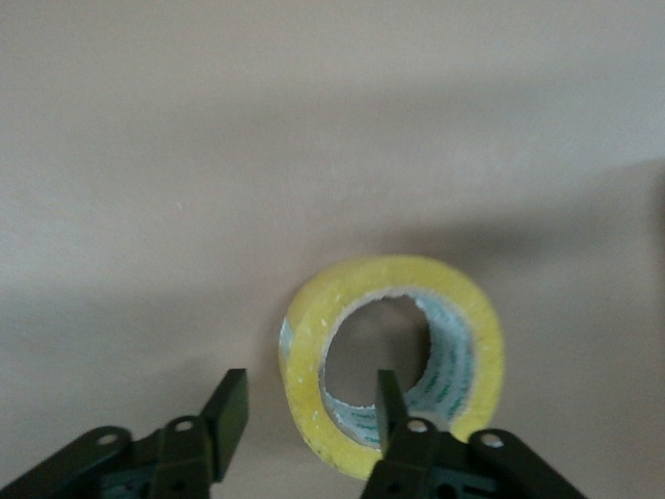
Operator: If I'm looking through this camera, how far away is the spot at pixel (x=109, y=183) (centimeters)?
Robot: 21.2
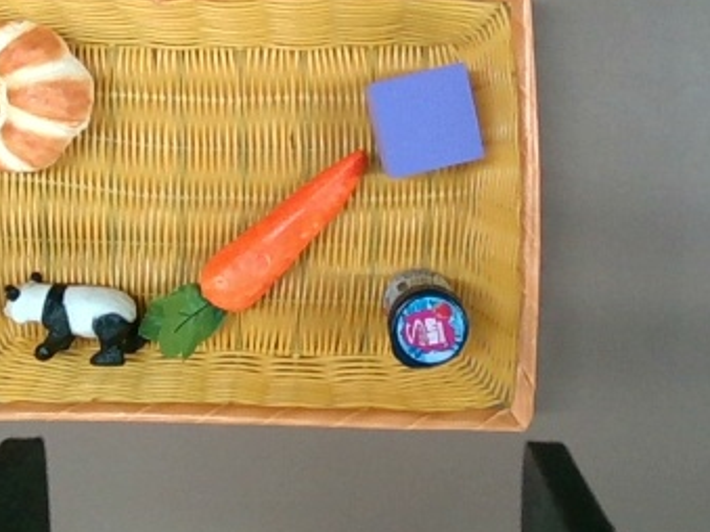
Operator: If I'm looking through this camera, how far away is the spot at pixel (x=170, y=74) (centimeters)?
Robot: 55.0
